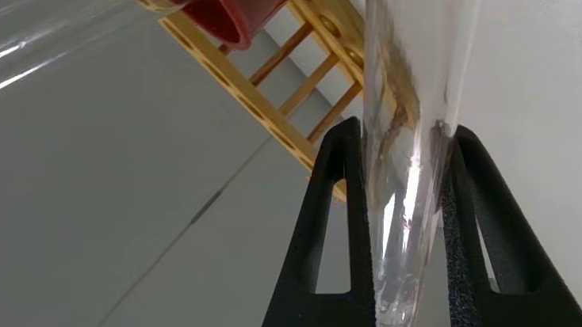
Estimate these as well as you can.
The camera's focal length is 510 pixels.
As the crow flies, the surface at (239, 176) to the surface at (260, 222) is 0.061 m.
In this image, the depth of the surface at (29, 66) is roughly 0.468 m.
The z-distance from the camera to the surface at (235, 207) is 0.575 m.
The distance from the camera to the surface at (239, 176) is 0.568 m.
